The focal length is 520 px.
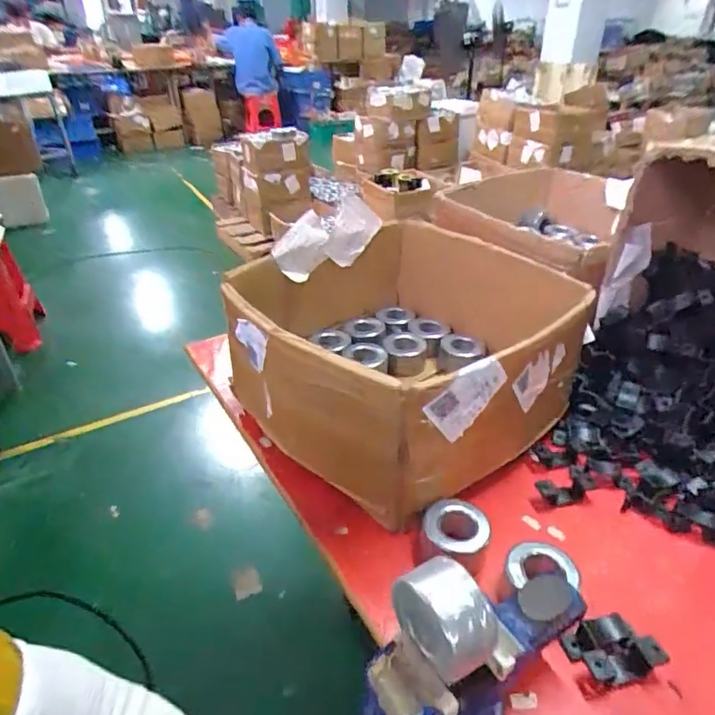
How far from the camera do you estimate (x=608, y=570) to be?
490 millimetres

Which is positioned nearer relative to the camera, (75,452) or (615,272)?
(615,272)

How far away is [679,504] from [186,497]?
135.7 cm

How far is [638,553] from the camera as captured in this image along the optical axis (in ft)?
1.662

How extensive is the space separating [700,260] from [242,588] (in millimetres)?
1166

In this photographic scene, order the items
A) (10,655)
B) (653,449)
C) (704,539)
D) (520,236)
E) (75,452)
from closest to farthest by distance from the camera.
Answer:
(10,655) → (704,539) → (653,449) → (520,236) → (75,452)

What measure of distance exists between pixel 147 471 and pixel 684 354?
147.5 cm

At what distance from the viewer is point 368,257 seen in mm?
753

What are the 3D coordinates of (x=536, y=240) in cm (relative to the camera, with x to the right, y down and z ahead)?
(26.4, -17.2, 77.4)

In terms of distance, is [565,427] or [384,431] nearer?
[384,431]

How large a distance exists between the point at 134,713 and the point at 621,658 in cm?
35.5

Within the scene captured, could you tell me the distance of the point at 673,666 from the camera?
0.410 metres

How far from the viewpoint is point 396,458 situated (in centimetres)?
46.7

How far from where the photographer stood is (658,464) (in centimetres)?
57.2

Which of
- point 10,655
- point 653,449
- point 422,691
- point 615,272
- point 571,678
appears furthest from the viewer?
point 615,272

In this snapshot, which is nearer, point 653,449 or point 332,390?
point 332,390

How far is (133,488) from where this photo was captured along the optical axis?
1.602 m

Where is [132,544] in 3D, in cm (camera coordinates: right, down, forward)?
(-65.2, 54.3, 152.1)

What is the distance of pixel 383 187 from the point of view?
102.14 inches

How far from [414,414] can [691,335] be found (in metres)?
0.399

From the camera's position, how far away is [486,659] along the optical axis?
0.320 meters

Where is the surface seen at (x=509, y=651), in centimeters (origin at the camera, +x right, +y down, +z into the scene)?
(9.4, 18.3, 32.7)

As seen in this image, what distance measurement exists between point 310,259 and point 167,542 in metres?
1.155
